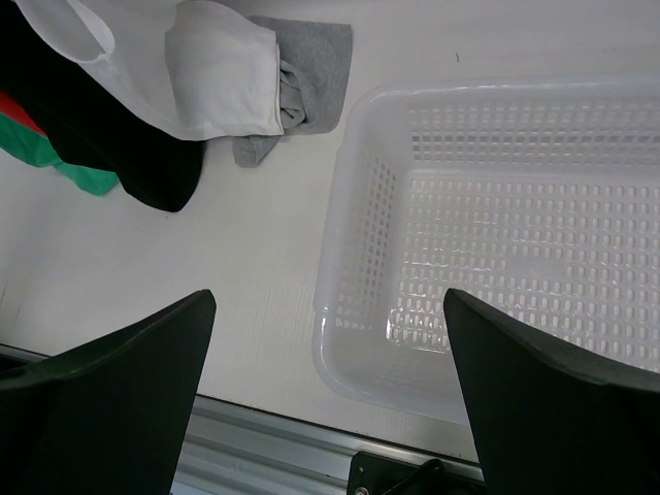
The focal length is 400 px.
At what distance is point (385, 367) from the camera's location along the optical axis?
1.114 feet

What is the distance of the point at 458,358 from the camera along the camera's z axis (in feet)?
0.449

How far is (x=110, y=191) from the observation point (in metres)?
0.559

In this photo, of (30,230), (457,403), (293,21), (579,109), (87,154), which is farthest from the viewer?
(30,230)

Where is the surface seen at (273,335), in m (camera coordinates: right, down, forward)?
(-0.063, 0.090, 0.439)

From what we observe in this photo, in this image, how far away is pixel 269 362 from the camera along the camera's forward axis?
1.422 ft

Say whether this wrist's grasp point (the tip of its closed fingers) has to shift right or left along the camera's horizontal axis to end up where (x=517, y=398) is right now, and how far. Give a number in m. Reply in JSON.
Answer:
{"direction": "right", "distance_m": 0.045}

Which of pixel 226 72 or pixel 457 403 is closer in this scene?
pixel 457 403

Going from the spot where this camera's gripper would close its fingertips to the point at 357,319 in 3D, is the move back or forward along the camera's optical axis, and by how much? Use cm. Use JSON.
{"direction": "forward", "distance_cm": 20.5}

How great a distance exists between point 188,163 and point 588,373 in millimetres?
503

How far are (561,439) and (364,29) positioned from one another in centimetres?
52.0

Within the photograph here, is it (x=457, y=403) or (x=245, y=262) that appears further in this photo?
(x=245, y=262)

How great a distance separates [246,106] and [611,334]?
1.417 ft

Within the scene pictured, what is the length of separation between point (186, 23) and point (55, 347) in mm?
449

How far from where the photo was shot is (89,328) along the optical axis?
51.9 cm

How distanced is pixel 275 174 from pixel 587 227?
1.085 ft

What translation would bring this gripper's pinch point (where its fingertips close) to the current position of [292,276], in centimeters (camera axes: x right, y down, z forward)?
(-4.2, 0.9, 29.8)

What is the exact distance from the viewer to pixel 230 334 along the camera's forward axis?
0.455m

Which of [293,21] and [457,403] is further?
[293,21]

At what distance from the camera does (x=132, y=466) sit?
0.092 m

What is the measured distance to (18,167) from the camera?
0.631 meters

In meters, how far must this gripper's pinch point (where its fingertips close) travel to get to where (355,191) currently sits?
0.208

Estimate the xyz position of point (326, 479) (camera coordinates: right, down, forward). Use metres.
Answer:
(-0.005, 0.220, 0.389)

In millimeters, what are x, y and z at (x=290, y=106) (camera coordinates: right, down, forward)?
(-47, -168, 461)

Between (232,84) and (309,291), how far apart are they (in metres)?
0.256

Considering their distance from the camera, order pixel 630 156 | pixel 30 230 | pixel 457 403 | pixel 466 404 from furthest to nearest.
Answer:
pixel 30 230 → pixel 630 156 → pixel 457 403 → pixel 466 404

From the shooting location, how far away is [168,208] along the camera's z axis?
20.03 inches
